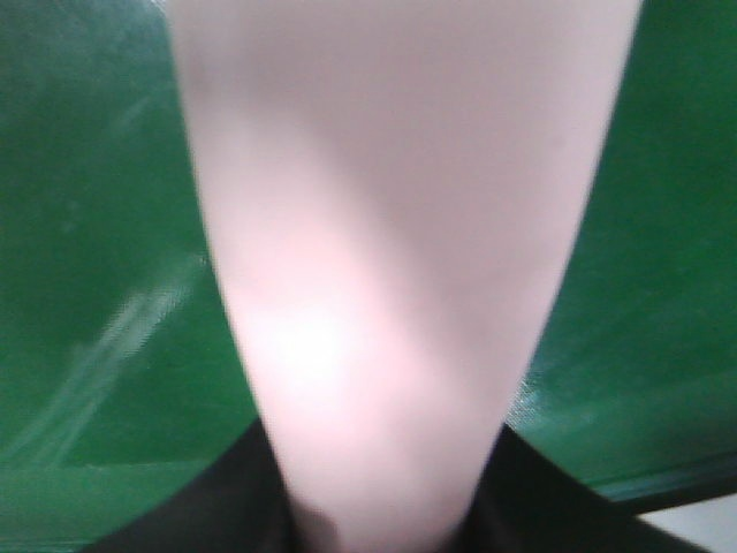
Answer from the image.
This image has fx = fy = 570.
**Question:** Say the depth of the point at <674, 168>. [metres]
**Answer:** Roughly 0.152 metres.

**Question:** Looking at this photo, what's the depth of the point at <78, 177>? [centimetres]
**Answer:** Roughly 15.4 centimetres from the viewpoint.

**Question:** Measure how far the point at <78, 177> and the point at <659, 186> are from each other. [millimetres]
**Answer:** About 156 millimetres, straight-line.

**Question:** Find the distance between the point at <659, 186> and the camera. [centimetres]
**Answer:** About 15.5 centimetres from the camera.

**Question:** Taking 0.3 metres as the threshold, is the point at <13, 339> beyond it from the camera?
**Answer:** No

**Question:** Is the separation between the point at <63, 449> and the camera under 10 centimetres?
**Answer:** No

